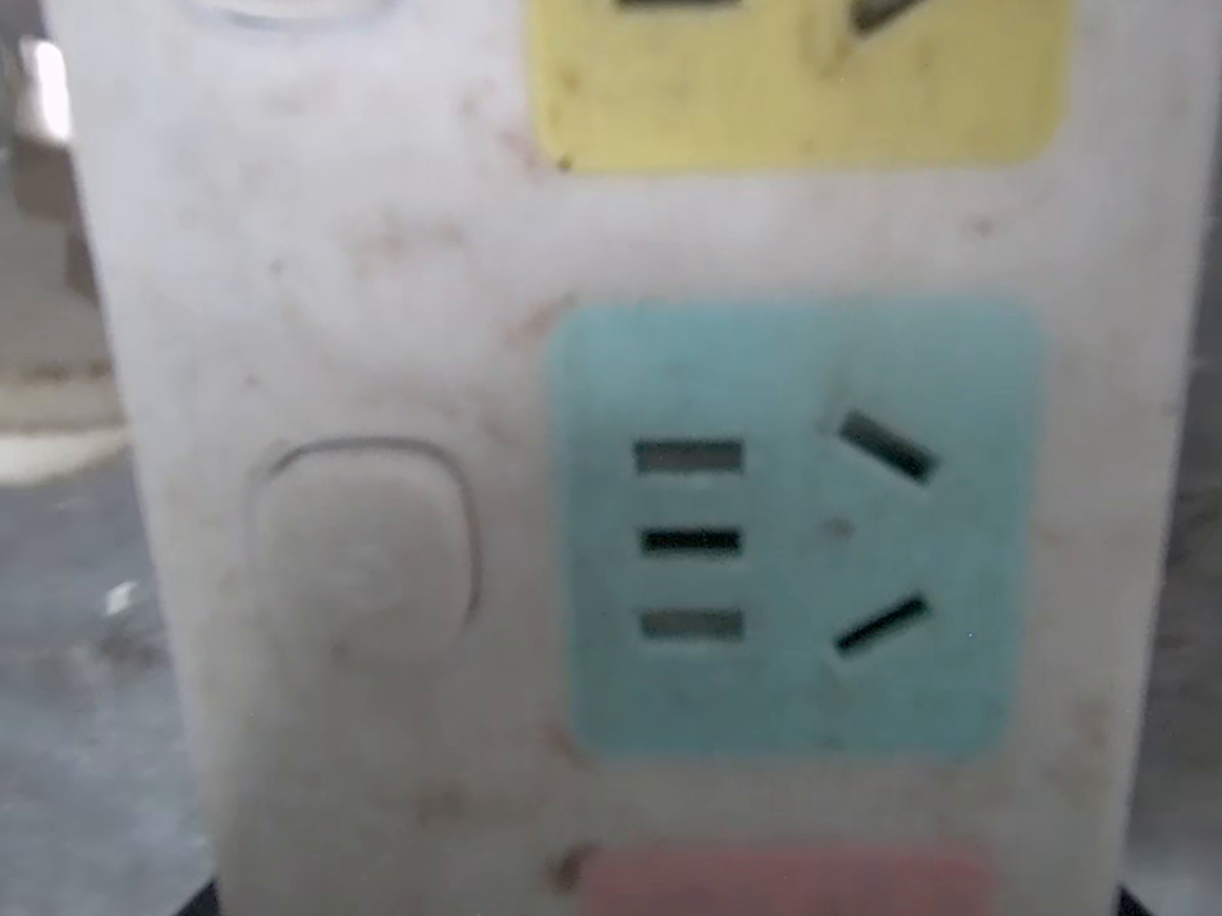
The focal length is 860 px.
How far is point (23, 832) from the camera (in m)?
0.119
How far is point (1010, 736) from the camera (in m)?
0.066
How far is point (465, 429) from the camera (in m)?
0.061
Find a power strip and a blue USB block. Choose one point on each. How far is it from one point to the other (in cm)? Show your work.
Power strip: at (640, 544), depth ≈ 6.2 cm
Blue USB block: at (792, 448), depth ≈ 6.0 cm
Gap in the image plane ≈ 1.3 cm
Depth gap = 6.2 - 6.0 = 0.2 cm
Straight-line distance = √(gap in the image plane² + depth gap²) = √(1.3² + 0.2²) = 1.3 cm
